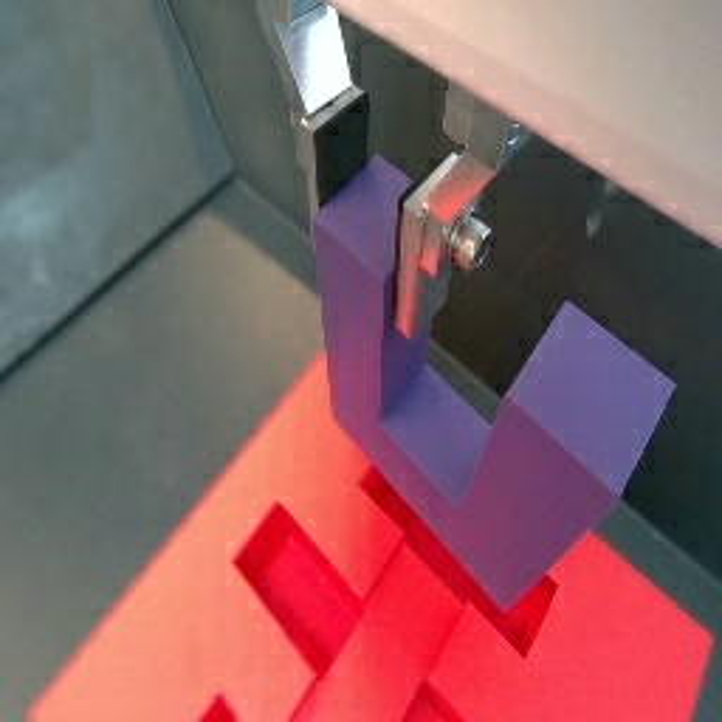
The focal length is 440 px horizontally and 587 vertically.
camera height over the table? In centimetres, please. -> It's 28.6 centimetres up.
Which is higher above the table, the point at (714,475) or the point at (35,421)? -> The point at (714,475) is higher.
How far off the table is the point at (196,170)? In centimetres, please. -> It's 1.7 centimetres up.
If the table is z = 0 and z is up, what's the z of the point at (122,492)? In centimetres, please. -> It's 0.0 centimetres up.
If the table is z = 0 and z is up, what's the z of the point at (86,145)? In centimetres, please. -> It's 6.1 centimetres up.
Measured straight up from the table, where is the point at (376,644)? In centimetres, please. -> It's 4.5 centimetres up.
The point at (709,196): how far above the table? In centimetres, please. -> It's 24.4 centimetres up.
